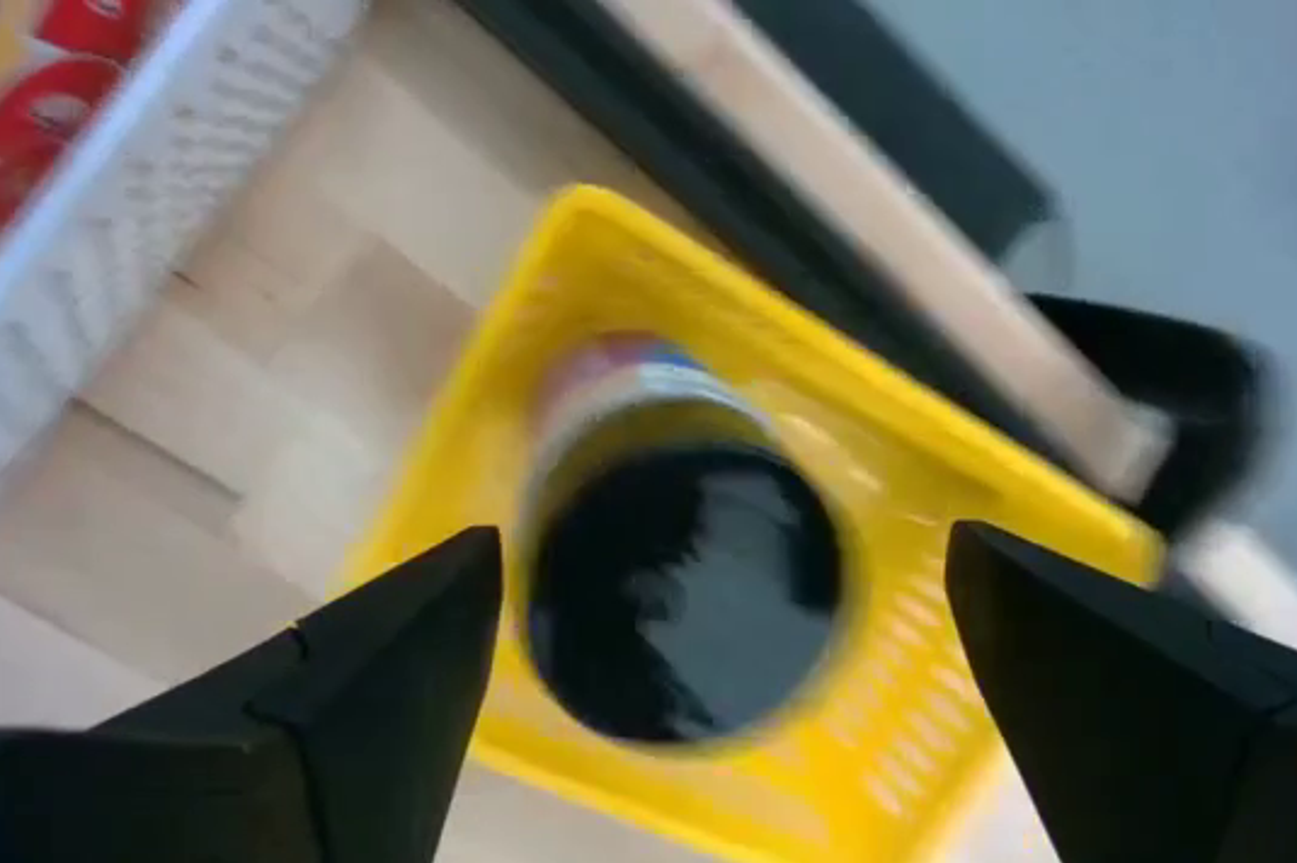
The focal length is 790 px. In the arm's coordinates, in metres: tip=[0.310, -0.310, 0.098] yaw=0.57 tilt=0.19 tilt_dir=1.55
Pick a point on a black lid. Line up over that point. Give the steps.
Black lid: pixel (680, 583)
Spot straight below the gripper: (745, 567)
Offset right in the picture ≈ -0.011 m
Offset up in the picture ≈ 0.003 m
Picture right, in the arm's axes = (cos(yaw), sin(yaw)) = (cos(0.57), sin(0.57)) = (0.842, 0.540)
Picture up, in the arm's axes = (-sin(yaw), cos(yaw)) = (-0.540, 0.842)
Move = offset right * picture right + offset up * picture up = -0.011 * (0.842, 0.540) + 0.003 * (-0.540, 0.842) = (-0.011, -0.003) m
New position = tip + move = (0.310, -0.310) + (-0.011, -0.003) = (0.299, -0.313) m
Length of the move = sqrt((-0.011)^2 + (-0.003)^2) = 0.011 m
Lined up before moving (within 0.02 m)? 0.011 < 0.02, so yes
